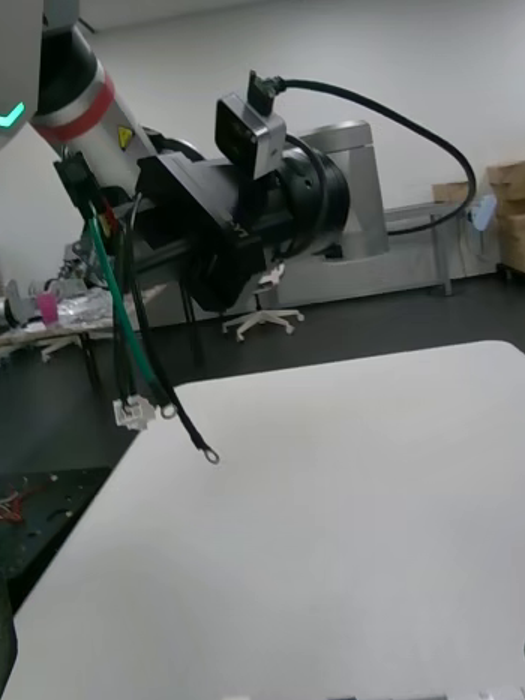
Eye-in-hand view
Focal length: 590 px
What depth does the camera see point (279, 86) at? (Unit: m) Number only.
0.336

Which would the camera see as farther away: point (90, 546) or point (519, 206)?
point (519, 206)

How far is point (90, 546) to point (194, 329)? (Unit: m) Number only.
3.971

